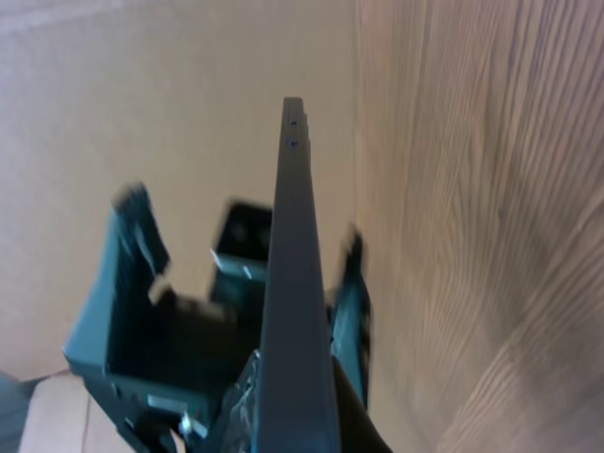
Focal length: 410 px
Operator: whether pixel (x=73, y=288) is farther from the viewer than pixel (x=515, y=45)
Answer yes or no.
Robot: Yes.
Operator: Please tell me the depth of pixel (x=68, y=79) as seen from the camera. I need it in cm. Reply in plain English.
Robot: Estimated at 46 centimetres.
Operator: Who's farther from the camera here, pixel (x=72, y=113) or pixel (x=337, y=162)? Reply in plain English.
Robot: Pixel (x=337, y=162) is the farther one.
Operator: Camera distance of pixel (x=336, y=155) (cm)? Reply in plain English.
Robot: Around 65 centimetres.
Operator: Estimate the true distance between pixel (x=73, y=288) and pixel (x=336, y=155). I need it in cm. Reply in plain English.
Robot: Somewhere around 49 centimetres.
